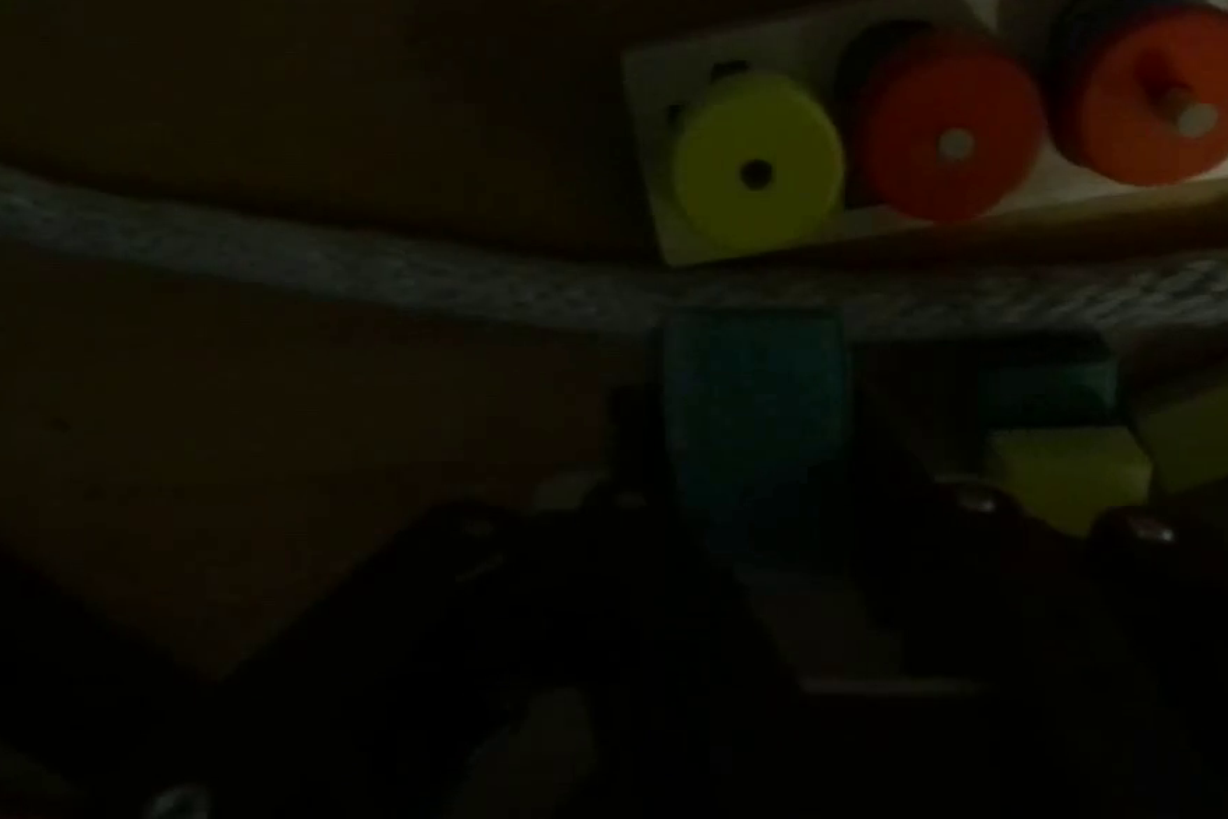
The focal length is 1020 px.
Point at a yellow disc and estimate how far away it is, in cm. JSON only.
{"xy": [755, 150], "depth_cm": 21.9}
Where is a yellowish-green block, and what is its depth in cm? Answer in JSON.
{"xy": [1214, 429], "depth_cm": 26.5}
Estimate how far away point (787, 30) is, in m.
0.227
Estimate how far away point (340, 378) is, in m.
0.297
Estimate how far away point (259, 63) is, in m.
0.255
